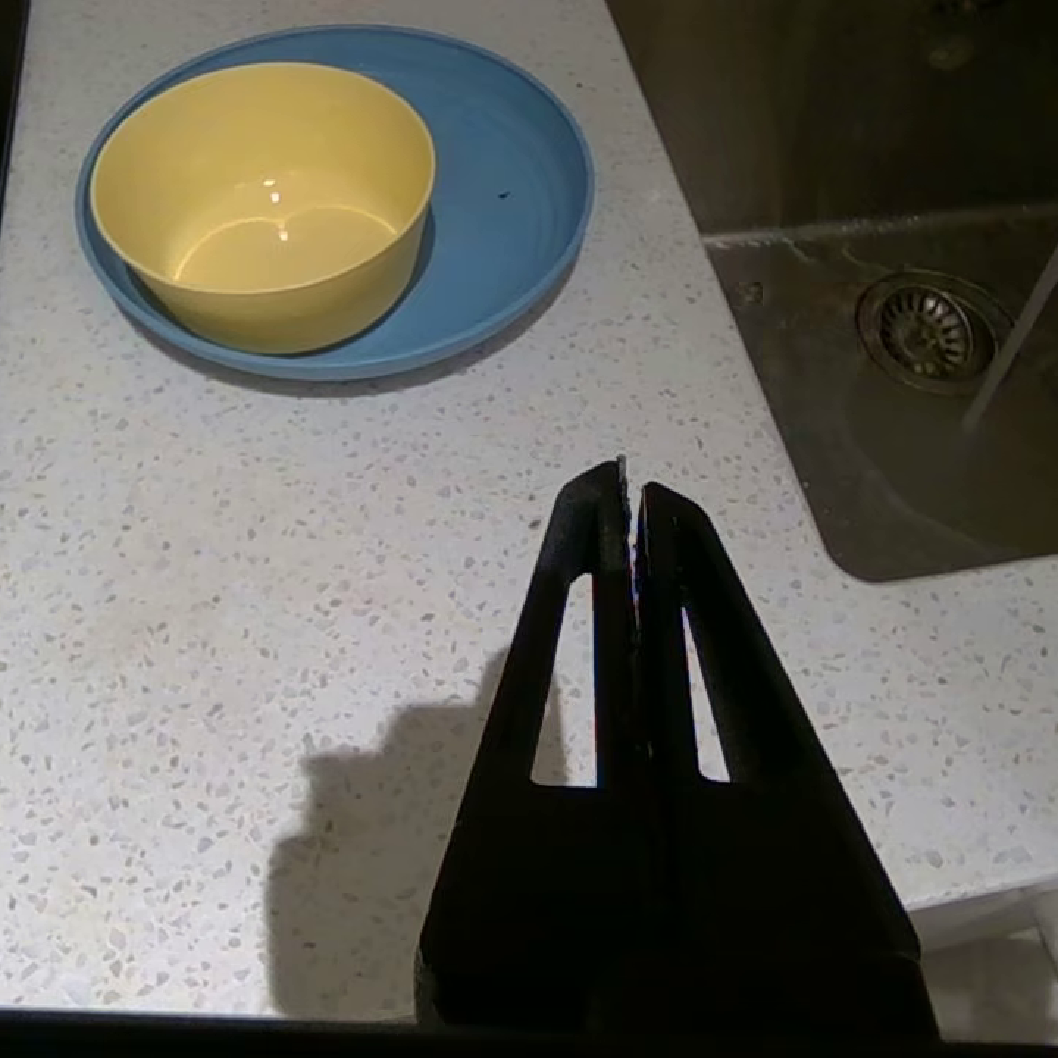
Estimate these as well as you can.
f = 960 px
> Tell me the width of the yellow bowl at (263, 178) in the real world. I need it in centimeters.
12.2
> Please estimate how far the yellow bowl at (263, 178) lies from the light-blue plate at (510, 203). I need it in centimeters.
9.7
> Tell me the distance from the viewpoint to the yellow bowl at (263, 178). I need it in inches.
14.7
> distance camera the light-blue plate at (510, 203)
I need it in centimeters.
38.1
